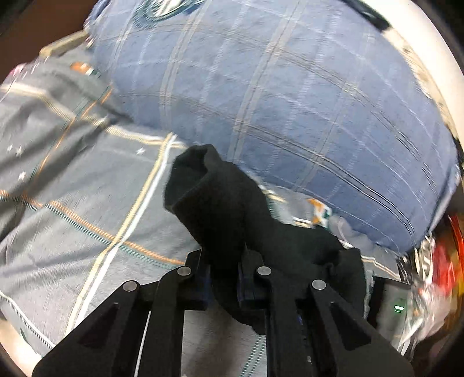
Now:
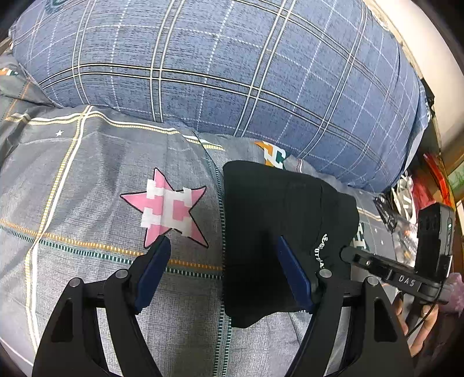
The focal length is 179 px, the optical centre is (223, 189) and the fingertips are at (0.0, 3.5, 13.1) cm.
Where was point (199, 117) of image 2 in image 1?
[267, 170]
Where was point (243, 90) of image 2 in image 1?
[308, 154]
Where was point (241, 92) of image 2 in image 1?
[305, 156]
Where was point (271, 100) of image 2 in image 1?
[328, 166]
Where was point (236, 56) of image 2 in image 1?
[308, 125]
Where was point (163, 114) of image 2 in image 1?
[237, 160]
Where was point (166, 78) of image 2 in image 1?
[248, 132]
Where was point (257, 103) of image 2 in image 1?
[316, 167]
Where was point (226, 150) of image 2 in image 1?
[287, 203]
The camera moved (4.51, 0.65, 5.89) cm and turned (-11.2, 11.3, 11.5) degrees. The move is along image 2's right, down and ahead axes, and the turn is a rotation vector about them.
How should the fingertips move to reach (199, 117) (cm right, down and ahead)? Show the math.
Same point in image 1: (267, 170)
Lens distortion: too large to triangulate
Estimated depth ≈ 28.7 cm
Right of the camera ≈ -4.2 cm
Down from the camera ≈ -12.4 cm
Offset = (right, down, depth) - fingertips = (-4.2, -12.4, 28.7) - (0.0, 3.5, 13.1) = (-4.2, -15.9, 15.6) cm
Between the fingers? no
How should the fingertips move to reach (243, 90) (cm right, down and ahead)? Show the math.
Same point in image 1: (308, 154)
Lens distortion: too large to triangulate
Estimated depth ≈ 24.7 cm
Right of the camera ≈ 3.1 cm
Down from the camera ≈ -15.5 cm
Offset = (right, down, depth) - fingertips = (3.1, -15.5, 24.7) - (0.0, 3.5, 13.1) = (3.1, -19.0, 11.6) cm
Between the fingers? no
